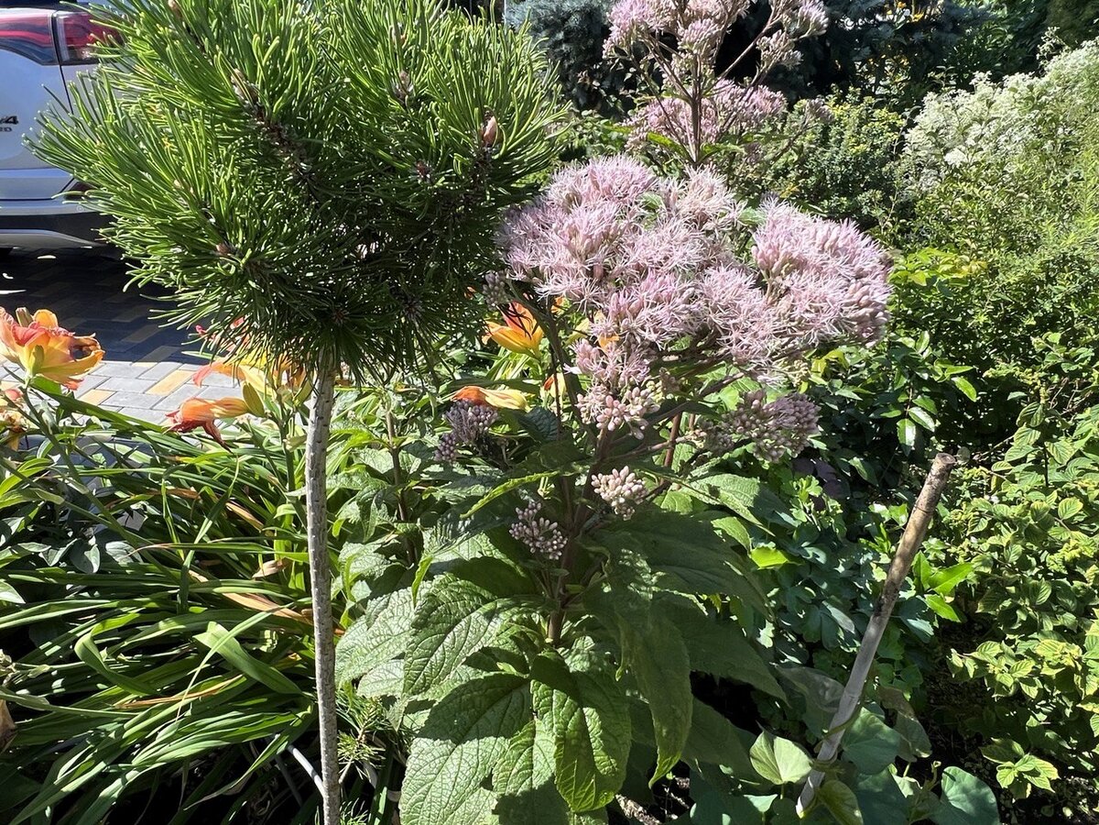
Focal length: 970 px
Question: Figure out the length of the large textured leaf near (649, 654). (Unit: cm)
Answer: approximately 21.1 cm

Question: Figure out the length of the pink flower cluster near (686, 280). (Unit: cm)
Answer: approximately 34.9 cm

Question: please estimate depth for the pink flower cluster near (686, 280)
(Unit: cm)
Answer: approximately 92.4 cm

